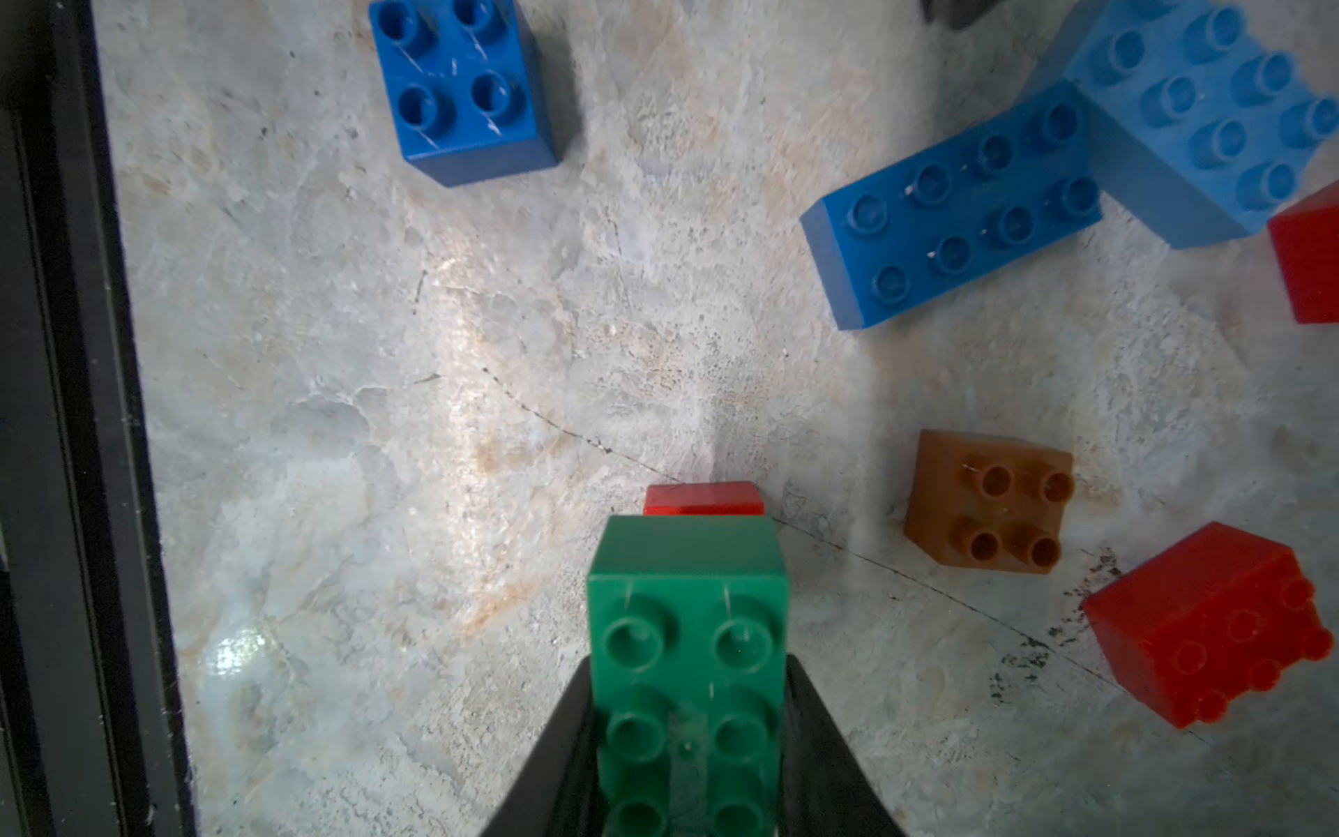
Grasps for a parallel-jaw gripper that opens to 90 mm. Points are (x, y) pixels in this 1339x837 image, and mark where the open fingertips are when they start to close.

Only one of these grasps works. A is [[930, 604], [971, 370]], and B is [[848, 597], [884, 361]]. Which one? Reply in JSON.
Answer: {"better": "A", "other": "misses"}

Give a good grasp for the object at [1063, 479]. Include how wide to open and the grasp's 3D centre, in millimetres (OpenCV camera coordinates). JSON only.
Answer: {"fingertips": [[858, 571], [1094, 413]], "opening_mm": 80, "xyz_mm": [87, 22, 138]}

